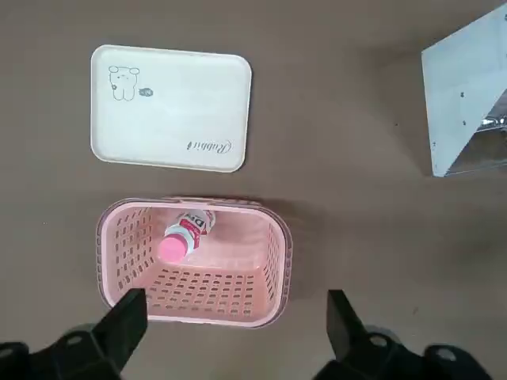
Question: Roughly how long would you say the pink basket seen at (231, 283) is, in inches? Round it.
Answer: About 12 inches.

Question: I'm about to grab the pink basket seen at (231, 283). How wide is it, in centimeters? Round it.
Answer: About 20 centimeters.

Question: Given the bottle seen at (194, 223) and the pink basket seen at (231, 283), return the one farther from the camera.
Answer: The pink basket.

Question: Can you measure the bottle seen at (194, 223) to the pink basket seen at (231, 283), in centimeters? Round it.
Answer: About 18 centimeters.

